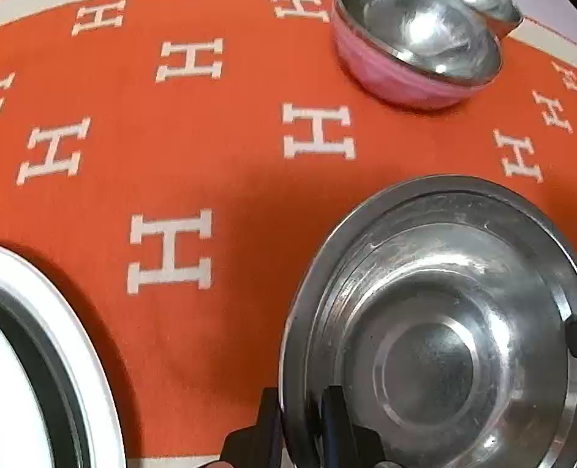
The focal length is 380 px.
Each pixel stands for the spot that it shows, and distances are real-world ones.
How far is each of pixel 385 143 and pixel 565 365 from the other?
0.175m

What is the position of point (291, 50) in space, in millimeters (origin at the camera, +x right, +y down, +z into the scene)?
(1, -143, 267)

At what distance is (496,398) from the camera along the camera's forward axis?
151 millimetres

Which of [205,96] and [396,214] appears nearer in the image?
[396,214]

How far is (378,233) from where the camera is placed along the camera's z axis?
0.132 m

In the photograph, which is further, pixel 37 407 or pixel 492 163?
pixel 492 163

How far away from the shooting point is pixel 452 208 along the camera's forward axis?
0.141m

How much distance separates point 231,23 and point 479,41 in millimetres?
188

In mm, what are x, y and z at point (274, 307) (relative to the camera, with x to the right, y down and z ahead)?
(-7, 38, 192)

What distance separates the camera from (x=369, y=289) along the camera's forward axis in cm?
15.4

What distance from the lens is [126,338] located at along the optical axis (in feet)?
0.573

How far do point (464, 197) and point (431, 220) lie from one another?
17 millimetres

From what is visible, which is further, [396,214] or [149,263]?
[149,263]

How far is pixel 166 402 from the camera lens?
0.166 m

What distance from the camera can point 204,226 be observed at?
203 mm

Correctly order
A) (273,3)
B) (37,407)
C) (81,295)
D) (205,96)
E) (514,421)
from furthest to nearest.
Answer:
(273,3) → (205,96) → (81,295) → (514,421) → (37,407)

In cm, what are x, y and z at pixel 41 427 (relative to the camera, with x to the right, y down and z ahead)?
(-10.5, 7.5, 11.6)

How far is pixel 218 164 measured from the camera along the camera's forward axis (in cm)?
21.9

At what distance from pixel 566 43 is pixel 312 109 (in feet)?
1.585

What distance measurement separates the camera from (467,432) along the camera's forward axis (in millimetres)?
147

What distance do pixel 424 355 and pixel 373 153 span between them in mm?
136

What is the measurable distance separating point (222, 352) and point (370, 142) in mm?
162

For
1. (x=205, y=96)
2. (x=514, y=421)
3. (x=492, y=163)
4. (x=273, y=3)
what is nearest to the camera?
(x=514, y=421)
